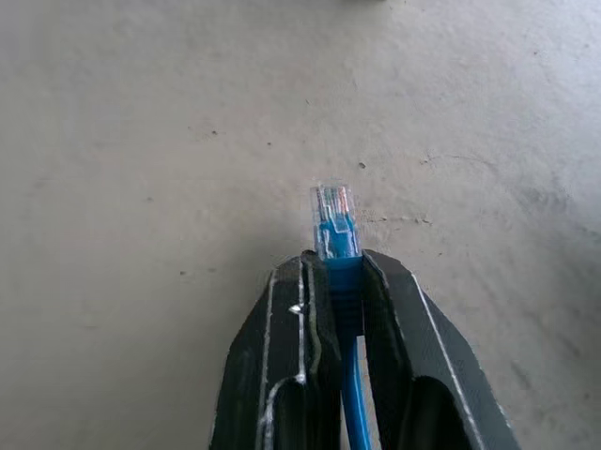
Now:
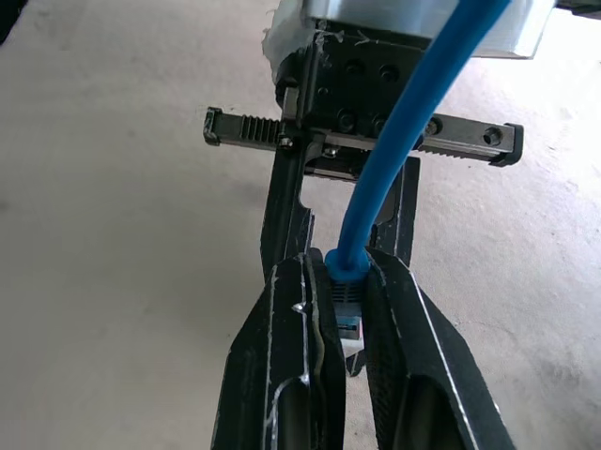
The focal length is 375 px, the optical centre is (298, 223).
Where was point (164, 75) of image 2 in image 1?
out of view
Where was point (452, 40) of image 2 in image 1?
out of view
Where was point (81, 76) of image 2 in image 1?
out of view
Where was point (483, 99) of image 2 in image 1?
out of view
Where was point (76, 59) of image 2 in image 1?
out of view
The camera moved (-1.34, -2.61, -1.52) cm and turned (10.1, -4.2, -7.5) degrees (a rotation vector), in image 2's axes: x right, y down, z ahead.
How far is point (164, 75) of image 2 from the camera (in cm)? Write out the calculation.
Same point in image 1: out of view, so can't triangulate
Depth by eye ≈ 19.3 cm
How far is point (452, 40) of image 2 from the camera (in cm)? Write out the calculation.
Same point in image 1: out of view, so can't triangulate
Depth by eye ≈ 5.6 cm
